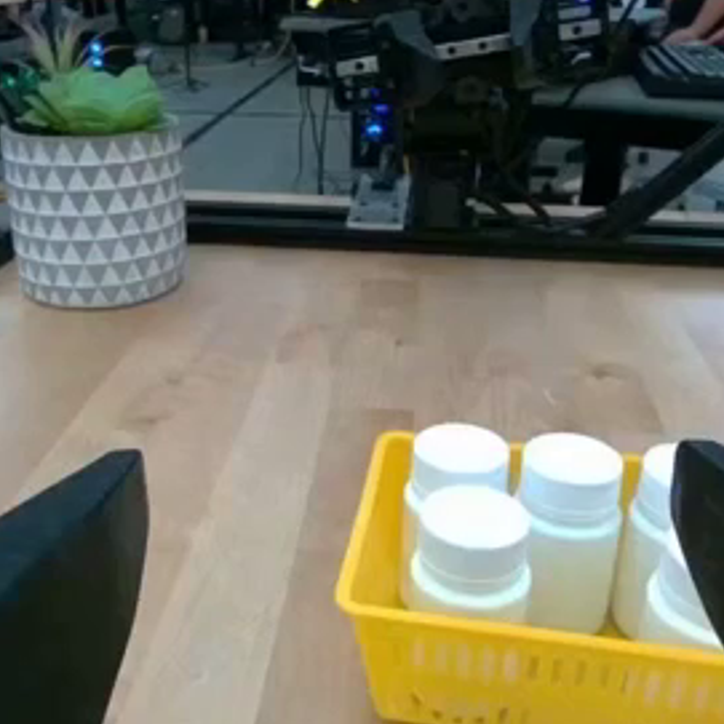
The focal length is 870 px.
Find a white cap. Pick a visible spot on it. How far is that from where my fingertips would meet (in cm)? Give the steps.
Where the fingertips would meet: pixel (405, 473), depth ≈ 11.0 cm
White cap: pixel (570, 463), depth ≈ 31.7 cm
Forward = object depth - fingertip depth = 31.7 - 11.0 = 20.7 cm
Right of the fingertips ≈ 8.0 cm
Down from the fingertips ≈ 3.3 cm
Total distance = sqrt(forward^2 + right^2 + down^2) = sqrt(20.7^2 + 8.0^2 + 3.3^2) = 22.4 cm
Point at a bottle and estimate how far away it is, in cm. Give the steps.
Location: (474, 524)
Edge pixels: (468, 619), (476, 488)
Apparent size = sqrt((476 - 468)^2 + (619 - 488)^2) = 131 px
True size ≈ 4.3 cm
Depth = focal length * true size / apparent size = 870 * 4.3 / 131 = 28.6 cm
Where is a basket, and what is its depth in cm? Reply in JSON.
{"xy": [599, 695], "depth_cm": 27.1}
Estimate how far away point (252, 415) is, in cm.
49.5
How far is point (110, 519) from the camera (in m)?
0.091
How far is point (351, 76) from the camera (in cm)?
57.7
